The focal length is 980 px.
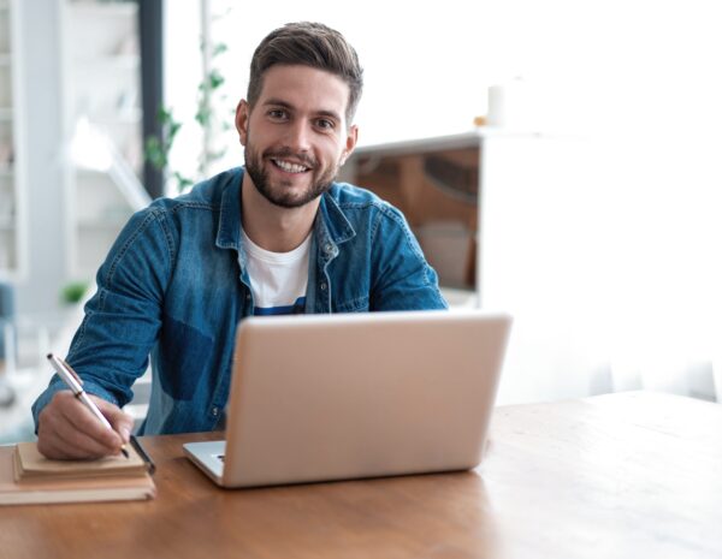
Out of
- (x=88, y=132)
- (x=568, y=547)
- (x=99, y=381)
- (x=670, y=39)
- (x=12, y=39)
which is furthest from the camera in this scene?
(x=12, y=39)

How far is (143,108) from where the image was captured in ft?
20.8

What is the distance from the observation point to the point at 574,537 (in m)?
0.97

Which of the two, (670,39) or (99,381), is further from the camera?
(670,39)

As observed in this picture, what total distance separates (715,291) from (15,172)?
224 inches

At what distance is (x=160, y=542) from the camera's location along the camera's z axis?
93cm

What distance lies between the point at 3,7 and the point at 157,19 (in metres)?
1.23

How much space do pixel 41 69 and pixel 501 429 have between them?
6216 mm

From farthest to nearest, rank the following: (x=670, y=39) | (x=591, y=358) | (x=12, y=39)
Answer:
(x=12, y=39) > (x=591, y=358) > (x=670, y=39)

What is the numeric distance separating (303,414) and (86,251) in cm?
636

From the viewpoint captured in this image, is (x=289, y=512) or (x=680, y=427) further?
(x=680, y=427)

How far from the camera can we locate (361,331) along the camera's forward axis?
3.38 feet

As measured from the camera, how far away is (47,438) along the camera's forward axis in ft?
3.67

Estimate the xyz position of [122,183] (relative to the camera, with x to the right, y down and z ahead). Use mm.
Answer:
(-1034, -417, 4254)

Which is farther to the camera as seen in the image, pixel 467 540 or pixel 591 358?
pixel 591 358

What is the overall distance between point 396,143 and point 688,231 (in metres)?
1.19

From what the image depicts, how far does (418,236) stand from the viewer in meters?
3.50

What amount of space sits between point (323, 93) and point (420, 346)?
698 millimetres

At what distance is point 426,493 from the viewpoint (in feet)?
3.63

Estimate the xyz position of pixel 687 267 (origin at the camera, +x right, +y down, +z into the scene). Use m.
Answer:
(0.79, -0.03, 2.37)

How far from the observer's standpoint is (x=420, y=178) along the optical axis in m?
3.46

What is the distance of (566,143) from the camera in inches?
112

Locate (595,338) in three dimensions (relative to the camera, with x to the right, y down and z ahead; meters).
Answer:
(0.65, 0.16, 2.74)
